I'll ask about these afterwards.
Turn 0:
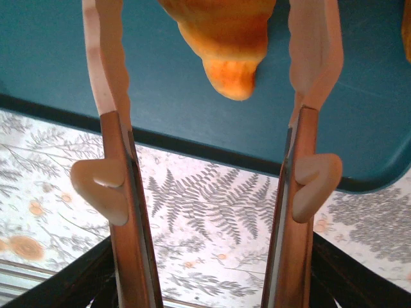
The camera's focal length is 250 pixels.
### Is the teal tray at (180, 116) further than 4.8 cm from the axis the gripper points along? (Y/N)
N.

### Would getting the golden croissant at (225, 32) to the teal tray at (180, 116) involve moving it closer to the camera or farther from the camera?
farther

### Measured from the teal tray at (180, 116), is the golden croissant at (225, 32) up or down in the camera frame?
up

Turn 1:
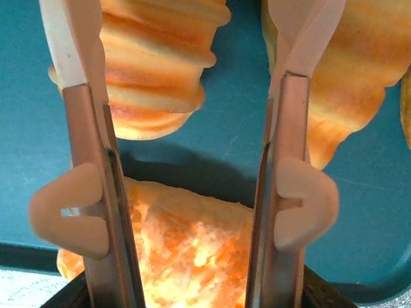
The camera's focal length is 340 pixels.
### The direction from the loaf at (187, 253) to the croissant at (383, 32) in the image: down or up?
up

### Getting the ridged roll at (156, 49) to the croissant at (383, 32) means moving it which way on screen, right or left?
right

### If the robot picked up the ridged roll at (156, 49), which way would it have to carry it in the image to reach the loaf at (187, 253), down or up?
down

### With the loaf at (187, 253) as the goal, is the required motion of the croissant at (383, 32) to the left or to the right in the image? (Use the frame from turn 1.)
left

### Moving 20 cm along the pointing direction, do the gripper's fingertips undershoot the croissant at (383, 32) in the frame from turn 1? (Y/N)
N.

